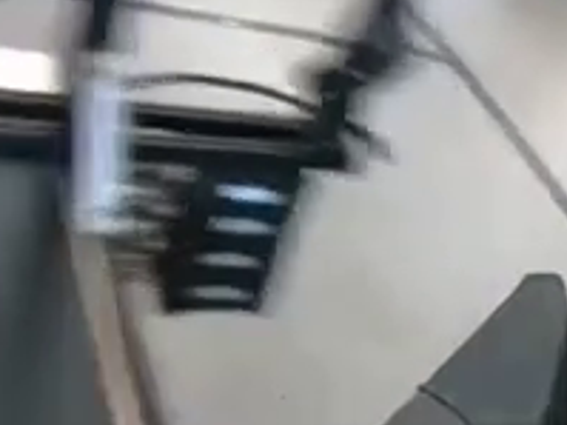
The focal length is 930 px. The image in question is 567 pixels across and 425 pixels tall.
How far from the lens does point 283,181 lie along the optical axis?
98.0cm

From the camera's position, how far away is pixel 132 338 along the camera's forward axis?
72.6 centimetres

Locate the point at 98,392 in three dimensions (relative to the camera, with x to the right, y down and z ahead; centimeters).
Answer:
(-11.9, 12.0, 67.9)

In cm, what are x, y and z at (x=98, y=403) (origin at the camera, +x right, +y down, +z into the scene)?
(-11.7, 12.6, 67.0)

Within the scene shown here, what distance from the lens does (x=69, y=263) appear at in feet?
2.55

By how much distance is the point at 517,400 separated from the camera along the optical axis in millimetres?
71

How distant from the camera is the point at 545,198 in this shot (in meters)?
3.08

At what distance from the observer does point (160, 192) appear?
944mm

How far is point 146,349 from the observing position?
0.75m

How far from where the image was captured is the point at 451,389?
0.244 ft

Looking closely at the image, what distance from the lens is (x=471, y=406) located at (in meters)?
0.07

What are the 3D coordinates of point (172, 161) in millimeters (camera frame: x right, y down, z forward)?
(-101, -51, 938)
